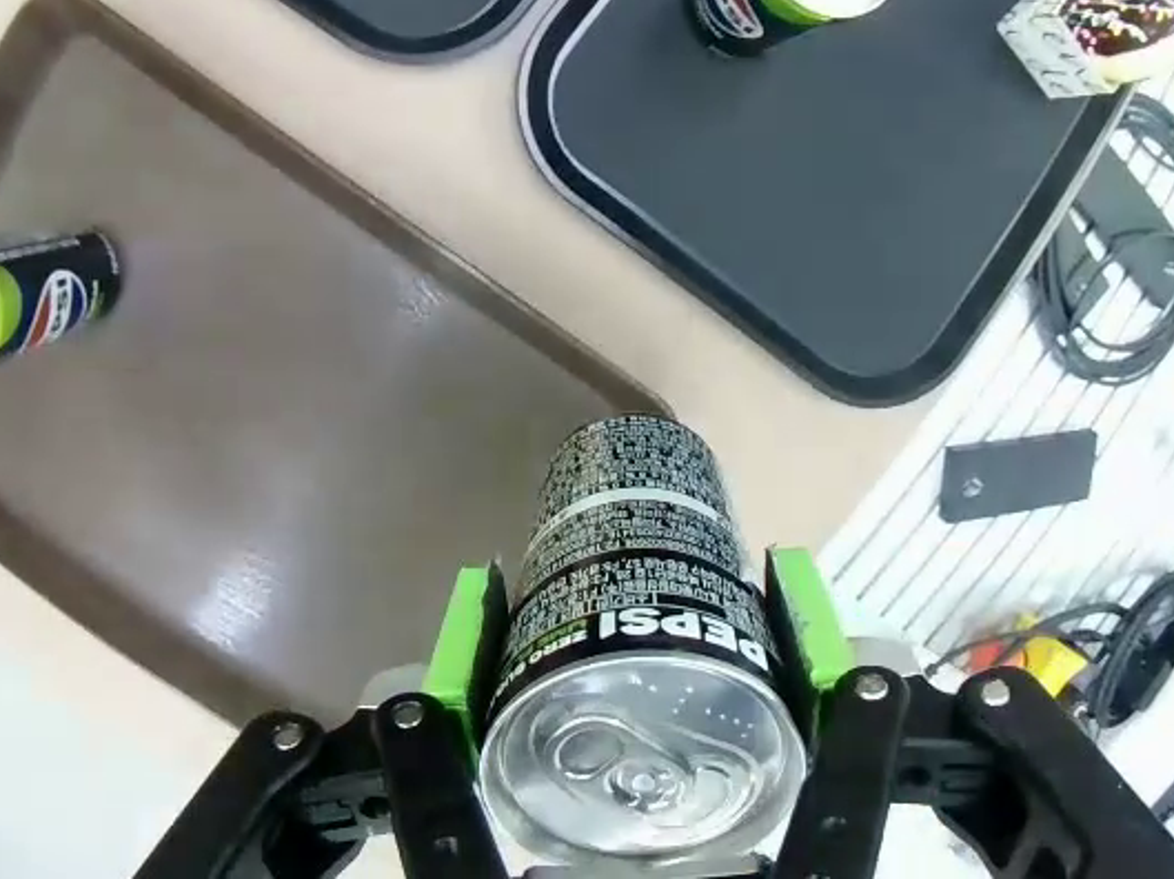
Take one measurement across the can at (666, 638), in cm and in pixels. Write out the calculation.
Real size: about 3.9 cm
Opposite edges: (509, 638), (771, 638)
Size in pixels = 771 - 509 = 262 px
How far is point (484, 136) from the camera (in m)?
0.352
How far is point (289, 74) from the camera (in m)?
0.334
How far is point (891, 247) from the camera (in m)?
0.385
